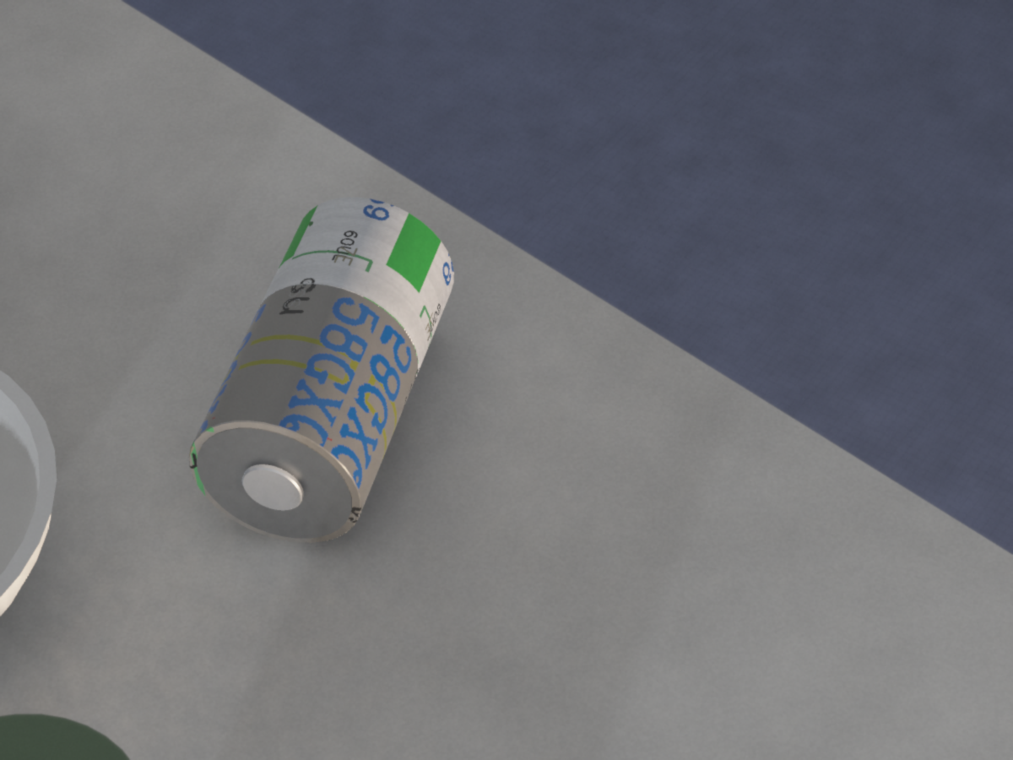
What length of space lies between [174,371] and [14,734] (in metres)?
0.21

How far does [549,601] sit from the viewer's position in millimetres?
392

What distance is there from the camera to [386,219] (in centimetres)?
41.6

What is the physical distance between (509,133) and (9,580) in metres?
2.15

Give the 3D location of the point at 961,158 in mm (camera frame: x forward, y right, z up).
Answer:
(2435, 514, 250)

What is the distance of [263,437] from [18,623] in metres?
0.06

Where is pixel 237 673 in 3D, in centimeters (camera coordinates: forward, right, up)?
(38.3, -4.8, -5.2)

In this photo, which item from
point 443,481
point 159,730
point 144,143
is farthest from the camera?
point 144,143

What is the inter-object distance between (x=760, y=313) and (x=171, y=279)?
185.6 centimetres

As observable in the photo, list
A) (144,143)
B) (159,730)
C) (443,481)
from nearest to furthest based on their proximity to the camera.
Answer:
1. (159,730)
2. (443,481)
3. (144,143)

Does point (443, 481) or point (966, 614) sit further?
point (443, 481)

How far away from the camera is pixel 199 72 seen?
50.0 cm

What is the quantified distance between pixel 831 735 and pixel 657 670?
3.3 centimetres

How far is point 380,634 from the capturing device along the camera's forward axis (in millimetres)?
388

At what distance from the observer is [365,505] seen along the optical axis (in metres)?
0.41

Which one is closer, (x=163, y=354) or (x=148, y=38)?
(x=163, y=354)

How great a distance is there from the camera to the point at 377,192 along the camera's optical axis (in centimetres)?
46.9

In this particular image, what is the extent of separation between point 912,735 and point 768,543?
48 millimetres

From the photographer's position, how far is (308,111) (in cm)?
253.2

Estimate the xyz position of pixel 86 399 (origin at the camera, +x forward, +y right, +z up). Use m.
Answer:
(0.430, -0.084, -0.004)

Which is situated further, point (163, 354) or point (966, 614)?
point (163, 354)

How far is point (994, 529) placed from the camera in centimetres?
206.8

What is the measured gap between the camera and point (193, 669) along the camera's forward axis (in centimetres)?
38.4
